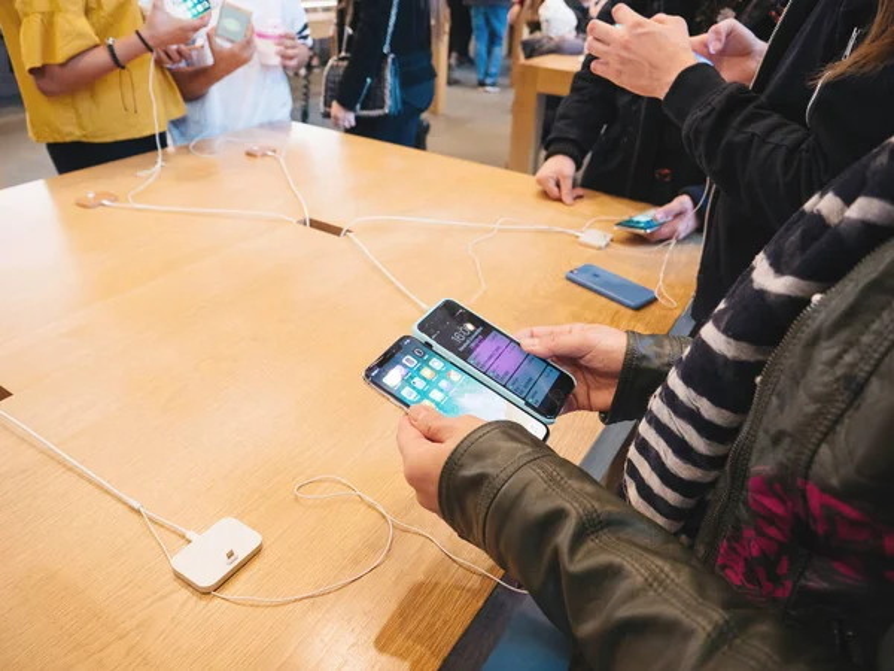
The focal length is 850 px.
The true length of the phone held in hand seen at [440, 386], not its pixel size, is 0.132 m.
